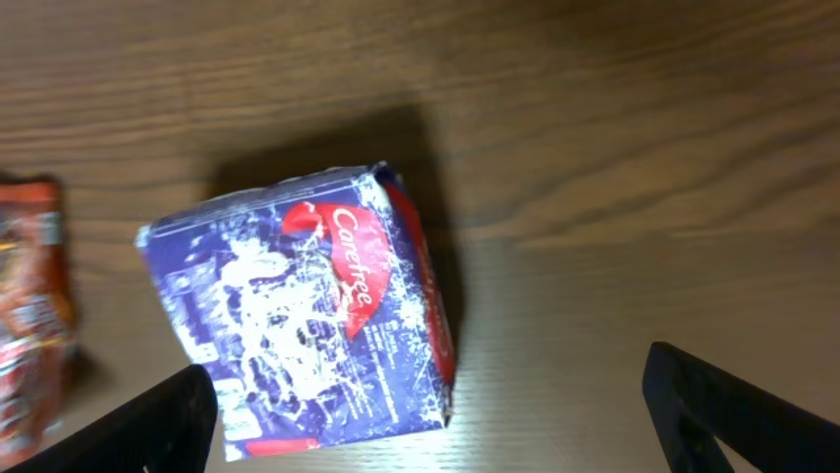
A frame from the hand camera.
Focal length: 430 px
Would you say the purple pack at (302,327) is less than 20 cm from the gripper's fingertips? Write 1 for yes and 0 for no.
1
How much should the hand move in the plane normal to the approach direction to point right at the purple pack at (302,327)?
left: 4.9 cm / down: 4.0 cm
